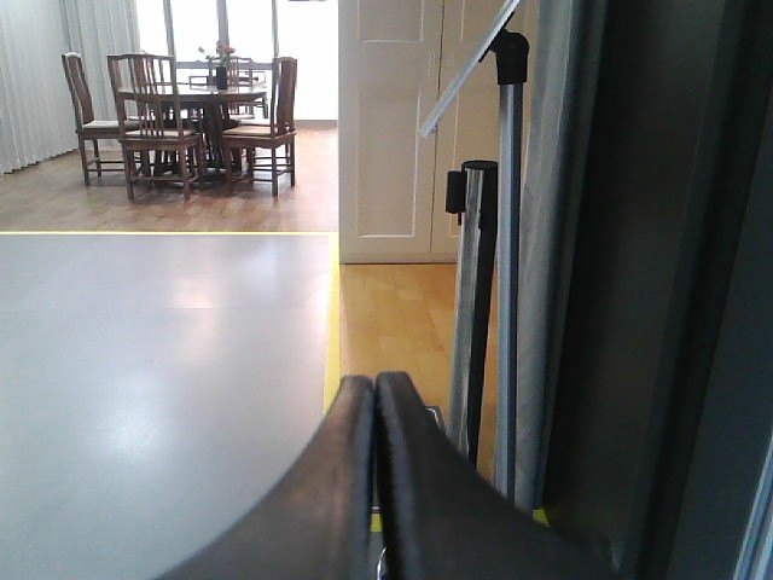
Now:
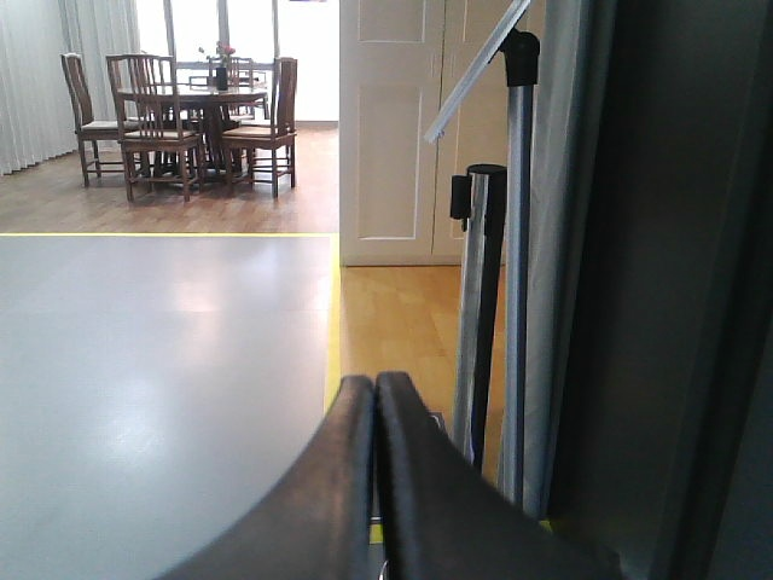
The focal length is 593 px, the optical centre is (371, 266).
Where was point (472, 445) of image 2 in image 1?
[468, 436]
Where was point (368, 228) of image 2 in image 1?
[368, 227]
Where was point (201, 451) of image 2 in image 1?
[201, 444]
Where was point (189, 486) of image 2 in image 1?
[189, 478]
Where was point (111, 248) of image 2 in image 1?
[112, 246]
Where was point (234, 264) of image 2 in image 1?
[234, 261]
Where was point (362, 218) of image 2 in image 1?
[361, 216]
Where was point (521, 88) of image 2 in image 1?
[511, 87]
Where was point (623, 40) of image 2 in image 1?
[614, 38]
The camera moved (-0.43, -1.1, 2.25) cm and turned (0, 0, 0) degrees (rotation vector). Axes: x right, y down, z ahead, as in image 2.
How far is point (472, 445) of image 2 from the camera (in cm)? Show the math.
Match in image 1: (468, 436)
Lens distortion: small
With the camera's turn undone = (468, 436) rotated by (0, 0, 0) degrees = (468, 436)
Parallax in y = 436 - 445 = -9 px, too small to triangulate
Estimated depth ~ 104.6 cm
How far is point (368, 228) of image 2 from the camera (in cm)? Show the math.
Match in image 1: (368, 227)
Lens distortion: small
With the camera's turn undone = (368, 227) rotated by (0, 0, 0) degrees = (368, 227)
Parallax in y = 227 - 228 = -1 px, too small to triangulate
Estimated depth ~ 337.5 cm
